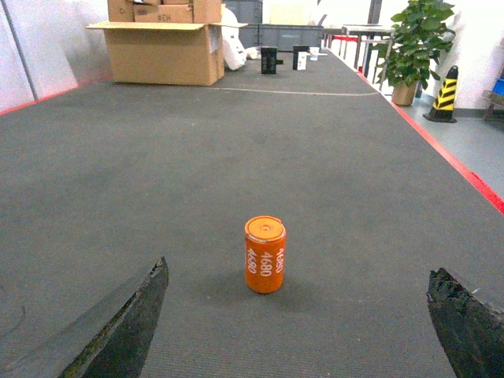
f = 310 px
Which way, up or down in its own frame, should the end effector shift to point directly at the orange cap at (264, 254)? The gripper should go down.
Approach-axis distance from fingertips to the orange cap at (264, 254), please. 0.182m along the approach axis.
